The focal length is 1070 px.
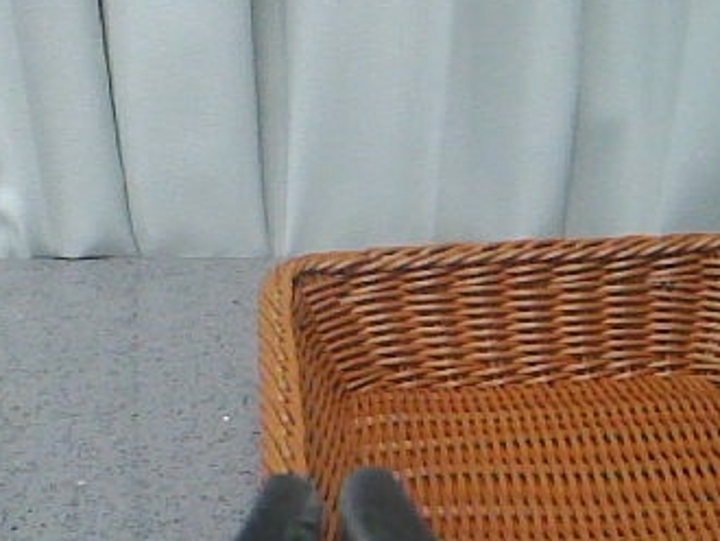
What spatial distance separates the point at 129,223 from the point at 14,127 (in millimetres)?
87

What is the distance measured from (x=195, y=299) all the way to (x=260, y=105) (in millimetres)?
120

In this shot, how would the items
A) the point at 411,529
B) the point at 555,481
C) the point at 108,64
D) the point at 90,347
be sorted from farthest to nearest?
the point at 108,64, the point at 90,347, the point at 555,481, the point at 411,529

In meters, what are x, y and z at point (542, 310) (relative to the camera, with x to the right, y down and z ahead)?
(0.081, 0.018, 0.484)

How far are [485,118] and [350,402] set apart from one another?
231mm

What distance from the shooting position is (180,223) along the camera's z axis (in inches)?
25.37

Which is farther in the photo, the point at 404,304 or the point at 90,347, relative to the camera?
the point at 90,347

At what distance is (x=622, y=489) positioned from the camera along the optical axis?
0.41 meters

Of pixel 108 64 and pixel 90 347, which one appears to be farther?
pixel 108 64

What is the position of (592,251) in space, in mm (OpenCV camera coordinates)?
(103, -8, 483)

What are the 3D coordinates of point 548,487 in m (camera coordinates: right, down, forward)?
(0.071, 0.082, 0.405)

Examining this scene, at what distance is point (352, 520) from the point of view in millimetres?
96

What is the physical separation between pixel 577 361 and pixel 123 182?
0.30 meters

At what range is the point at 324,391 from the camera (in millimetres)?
429

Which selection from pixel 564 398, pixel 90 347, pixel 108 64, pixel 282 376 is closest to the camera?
pixel 282 376

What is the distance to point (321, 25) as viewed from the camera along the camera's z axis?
598 millimetres

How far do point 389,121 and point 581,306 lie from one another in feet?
0.62

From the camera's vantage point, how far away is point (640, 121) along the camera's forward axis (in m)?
0.65

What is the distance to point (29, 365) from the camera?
522mm

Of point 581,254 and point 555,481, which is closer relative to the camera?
point 555,481

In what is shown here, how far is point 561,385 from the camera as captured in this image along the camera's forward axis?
0.48m

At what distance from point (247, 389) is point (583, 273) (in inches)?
6.40

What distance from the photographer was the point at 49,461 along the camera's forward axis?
0.44 metres
